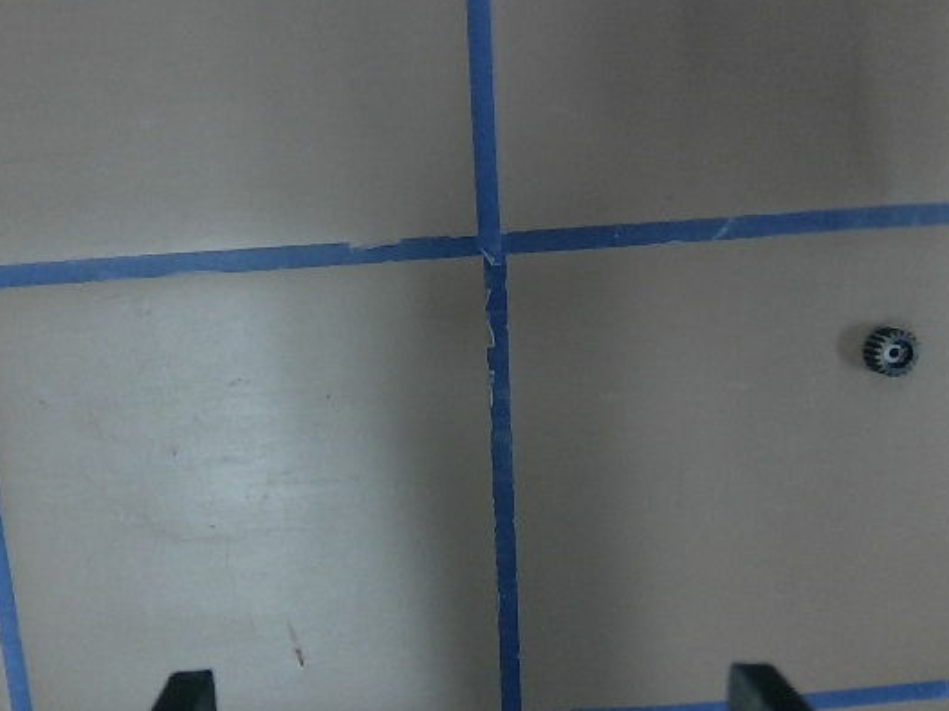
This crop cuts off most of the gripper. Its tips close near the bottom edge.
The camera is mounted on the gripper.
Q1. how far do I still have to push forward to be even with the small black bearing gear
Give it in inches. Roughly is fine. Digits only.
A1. 9

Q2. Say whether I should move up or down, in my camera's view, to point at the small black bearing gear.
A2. up

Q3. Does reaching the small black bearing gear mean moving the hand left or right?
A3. right

